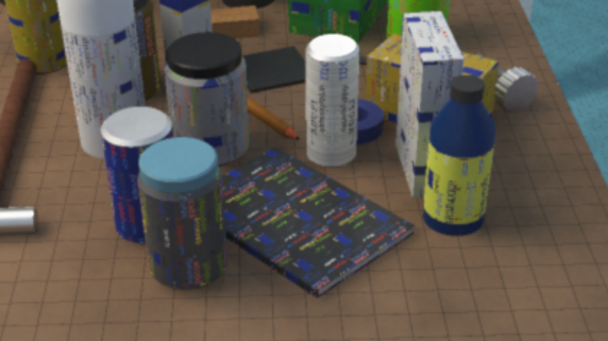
Could you estimate how far the book at 306,221 is from the camera? In centimeters, please.
100.6
Could you estimate how far the can at 332,100 is from the camera? In centimeters, please.
104.7
Compare the depth of pixel 293,91 and the bottle at 96,18; which is closer to the camera?
bottle at 96,18
Depth estimate for the marker at 271,119, please. In centimeters, please.
115.6
distance pixel 141,239 and the marker at 271,119
In centimeters, please.
24.3
If I drew a straight line from the can at 332,100 to the book at 306,221, how long would it be? In centimeters, please.
13.0
distance from camera to pixel 246,184? In centimeters, please.
105.9
